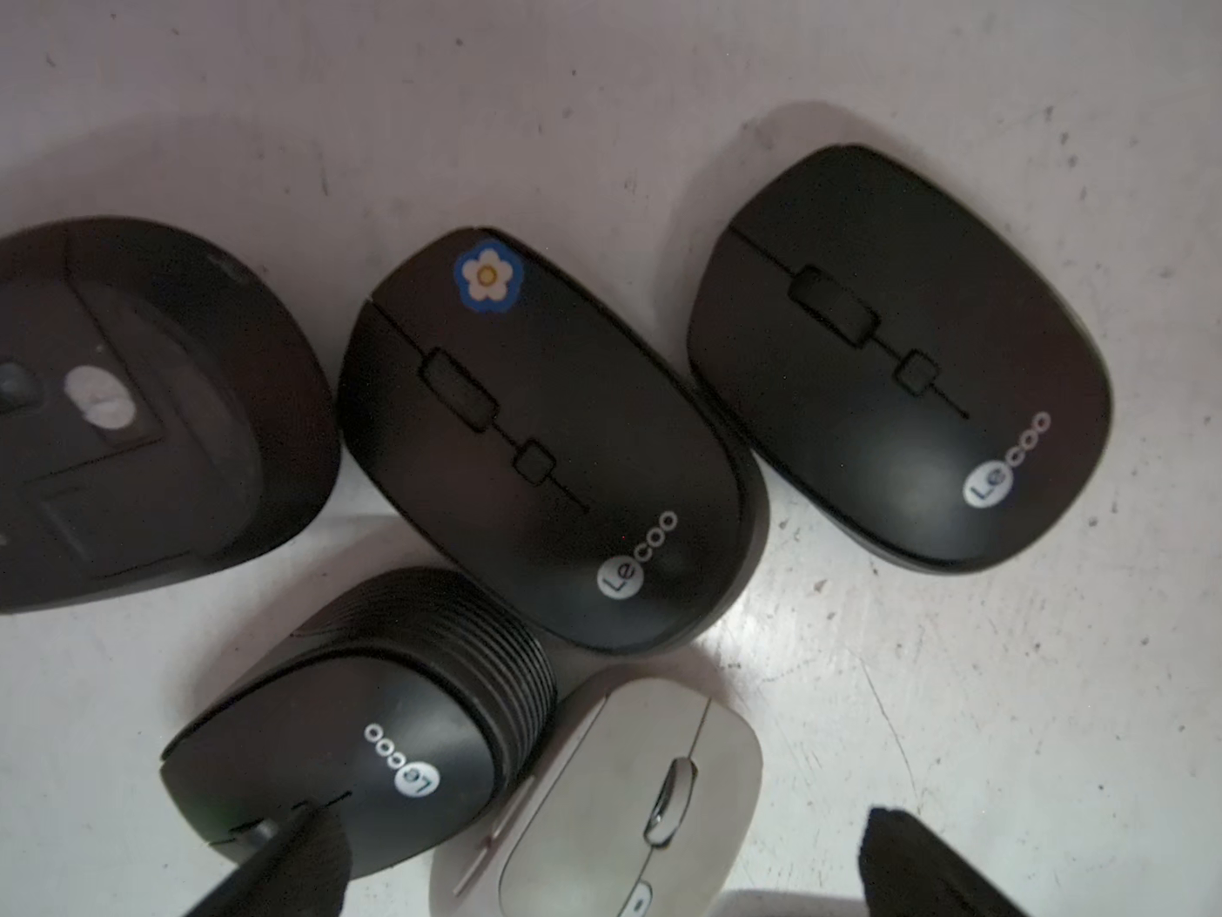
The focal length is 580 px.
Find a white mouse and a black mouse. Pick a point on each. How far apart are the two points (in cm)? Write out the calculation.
White mouse: pixel (571, 890), depth ≈ 13.3 cm
Black mouse: pixel (902, 364), depth ≈ 11.2 cm
Gap in the image plane ≈ 12.5 cm
Depth gap = 13.3 - 11.2 = 2.1 cm
Distance = sqrt(gap in the image plane^2 + depth gap^2) = sqrt(12.5^2 + 2.1^2) = 12.7 cm
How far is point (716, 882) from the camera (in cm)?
14.4
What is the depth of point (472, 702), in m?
0.13
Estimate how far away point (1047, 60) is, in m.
0.12
